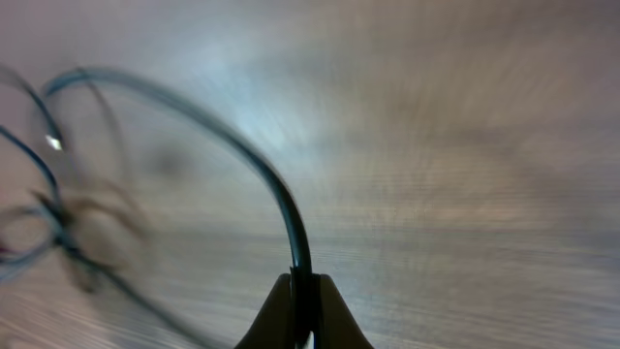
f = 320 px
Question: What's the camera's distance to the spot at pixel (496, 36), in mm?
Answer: Its depth is about 167 mm.

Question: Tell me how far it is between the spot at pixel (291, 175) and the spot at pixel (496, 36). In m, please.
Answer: roughly 0.154 m

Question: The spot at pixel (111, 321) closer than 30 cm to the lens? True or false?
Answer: false

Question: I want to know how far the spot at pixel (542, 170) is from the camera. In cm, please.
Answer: Depth: 16.8 cm.

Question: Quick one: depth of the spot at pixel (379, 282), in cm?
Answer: It's 22.0 cm away.

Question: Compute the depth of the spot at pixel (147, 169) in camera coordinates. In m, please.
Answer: Its depth is about 0.308 m.

